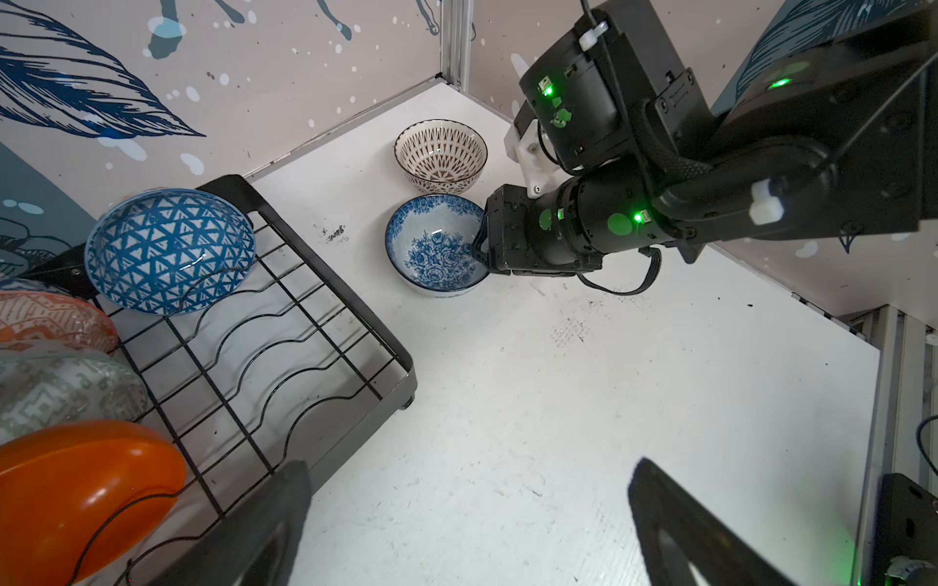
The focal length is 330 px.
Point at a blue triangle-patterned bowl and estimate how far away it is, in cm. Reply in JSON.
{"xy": [171, 247], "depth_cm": 32.5}
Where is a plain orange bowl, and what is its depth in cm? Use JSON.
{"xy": [76, 470], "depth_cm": 20.2}
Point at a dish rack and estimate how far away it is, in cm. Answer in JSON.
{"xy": [249, 408], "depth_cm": 27.8}
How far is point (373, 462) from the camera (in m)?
0.283
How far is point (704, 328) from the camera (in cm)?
37.7
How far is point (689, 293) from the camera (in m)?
0.401
